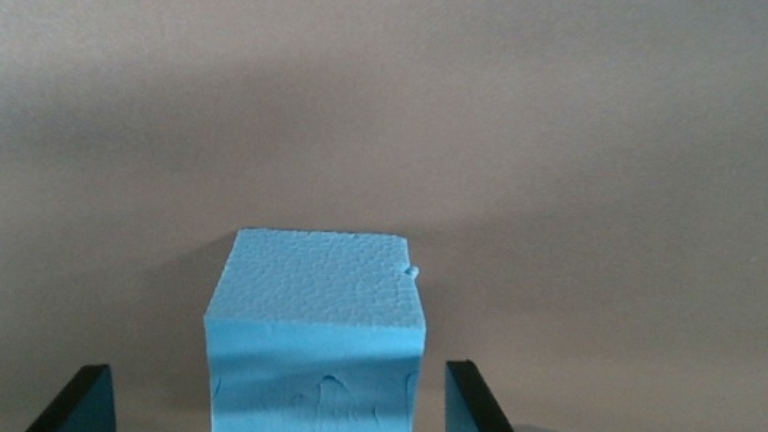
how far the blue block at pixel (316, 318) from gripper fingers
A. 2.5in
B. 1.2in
B. 1.2in
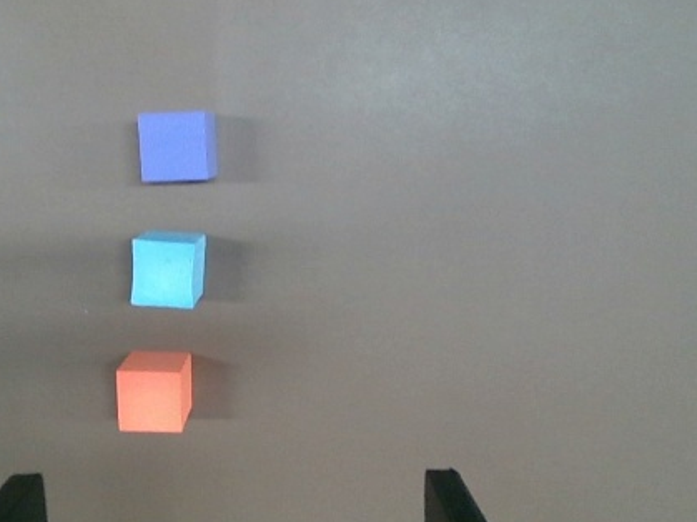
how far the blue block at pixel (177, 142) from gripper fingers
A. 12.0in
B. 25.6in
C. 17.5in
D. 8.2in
C. 17.5in
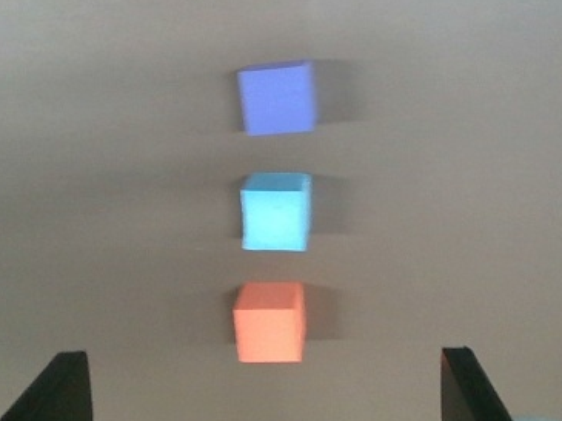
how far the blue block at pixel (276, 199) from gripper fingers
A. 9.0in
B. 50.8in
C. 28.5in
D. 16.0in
D. 16.0in
